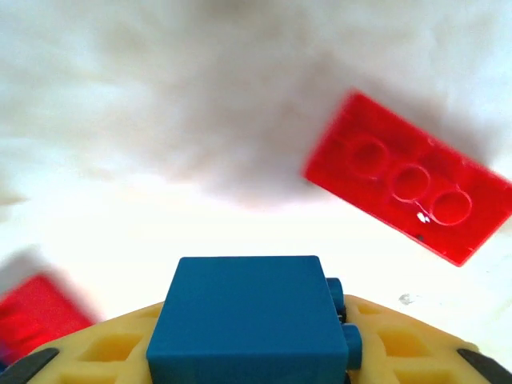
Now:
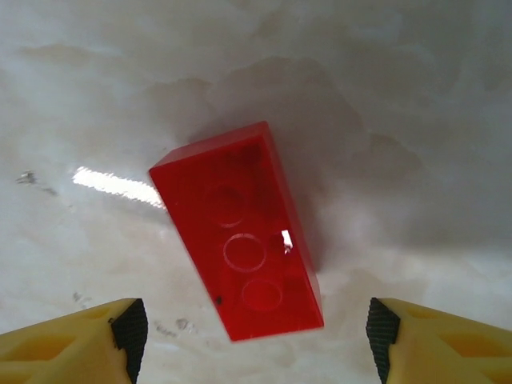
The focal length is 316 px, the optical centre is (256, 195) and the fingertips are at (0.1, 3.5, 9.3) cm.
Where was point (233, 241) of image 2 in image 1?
[394, 181]
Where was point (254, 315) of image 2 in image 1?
[459, 229]
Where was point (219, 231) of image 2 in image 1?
[378, 182]
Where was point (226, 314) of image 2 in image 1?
[433, 244]
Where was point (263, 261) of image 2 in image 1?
[429, 178]
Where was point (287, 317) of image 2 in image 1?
[489, 210]
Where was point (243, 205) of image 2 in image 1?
[382, 149]
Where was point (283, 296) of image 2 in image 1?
[470, 196]
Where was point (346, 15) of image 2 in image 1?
out of view
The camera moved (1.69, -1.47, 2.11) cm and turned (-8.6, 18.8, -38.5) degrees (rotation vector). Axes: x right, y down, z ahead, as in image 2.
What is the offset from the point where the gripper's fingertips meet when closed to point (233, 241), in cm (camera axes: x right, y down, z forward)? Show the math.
In image 1: (394, 181)
Lens distortion: small
With the camera's turn undone = (394, 181) rotated by (8.6, -18.8, 38.5) degrees = (285, 189)
Shift in x = 285 - 233 = 52 px
Pixels from centre = 285 - 256 = 29 px
Depth = (focal length * move right - pixels from centre * move ahead) / shift = (316 * 1.69 - 29 * 2.11) / 52 = (534.04 - 61.19) / 52 = 472.85 / 52 = 9.1 cm
Right of the camera = (x - centre x) * depth / focal length = (233 - 256) * 9.1 / 316 = -0.7 cm
Down from the camera = (y - centre y) * depth / focal length = (241 - 195) * 9.1 / 316 = 1.3 cm
Offset = (right, down, depth) - fingertips = (-0.7, 1.3, 9.1) - (0.1, 3.5, 9.3) = (-0.8, -2.2, -0.2) cm
Would the fingertips close on that exact spot? no
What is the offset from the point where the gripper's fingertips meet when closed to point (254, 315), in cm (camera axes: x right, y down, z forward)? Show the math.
In image 1: (459, 229)
Lens distortion: small
With the camera's turn undone = (459, 229) rotated by (8.6, -18.8, 38.5) degrees = (298, 254)
Shift in y = 254 - 315 = -61 px
Pixels from centre = 254 - 195 = 59 px
Depth = (focal length * move down - pixels from centre * move ahead) / shift = (316 * (-1.47) - 59 * 2.11) / (-61) = (-464.52 - 124.49) / (-61) = -589.01 / (-61) = 9.7 cm
Right of the camera = (x - centre x) * depth / focal length = (254 - 256) * 9.7 / 316 = -0.1 cm
Down from the camera = (y - centre y) * depth / focal length = (315 - 195) * 9.7 / 316 = 3.7 cm
Offset = (right, down, depth) - fingertips = (-0.1, 3.7, 9.7) - (0.1, 3.5, 9.3) = (-0.2, 0.2, 0.4) cm
Would the fingertips close on that exact spot? yes
